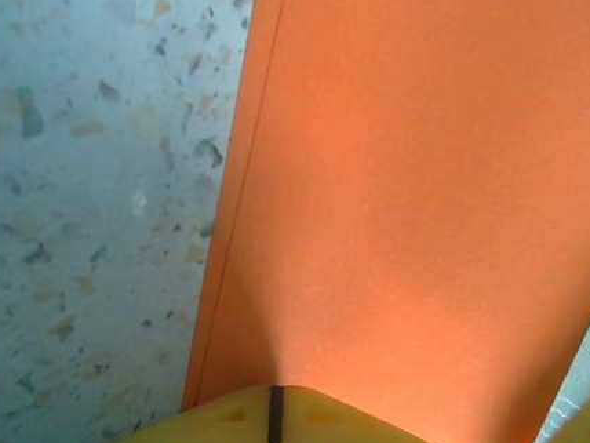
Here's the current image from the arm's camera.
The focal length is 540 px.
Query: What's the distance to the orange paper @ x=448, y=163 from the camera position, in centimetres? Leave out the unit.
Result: 8.7
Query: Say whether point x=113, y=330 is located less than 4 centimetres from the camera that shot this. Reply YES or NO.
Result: NO
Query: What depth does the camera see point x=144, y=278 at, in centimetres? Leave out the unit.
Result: 6.5
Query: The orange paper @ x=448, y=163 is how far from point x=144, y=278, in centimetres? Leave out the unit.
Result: 5.1
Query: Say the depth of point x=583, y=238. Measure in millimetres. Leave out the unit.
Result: 105
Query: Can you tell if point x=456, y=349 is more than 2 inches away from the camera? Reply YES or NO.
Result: YES
